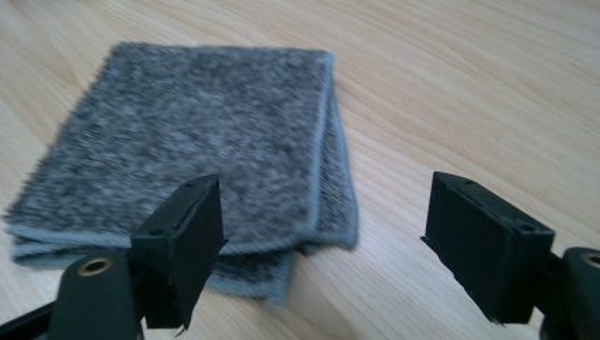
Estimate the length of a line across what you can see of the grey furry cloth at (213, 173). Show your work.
Real span ≈ 16.1 cm
Edges: (39, 167), (348, 178)
Apparent span = sqrt((348 - 39)^2 + (178 - 167)^2) = 309 px
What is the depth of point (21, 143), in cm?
18.0
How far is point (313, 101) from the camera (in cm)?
18.8
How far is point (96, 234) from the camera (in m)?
0.134
